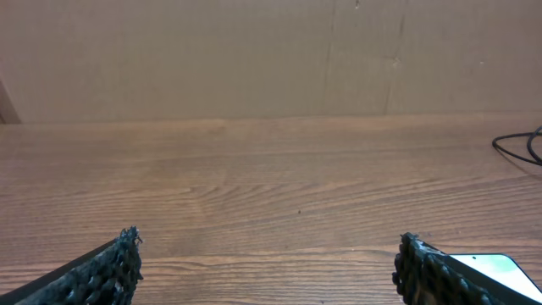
TCP advance needed to reach the phone at (497,266) (inches): 5
the phone at (497,266) left-right offset from the gripper axis (inches; use signs: + is right): 9
tool-frame up/down offset to the phone at (497,266) (inches; use signs: + is down): 6
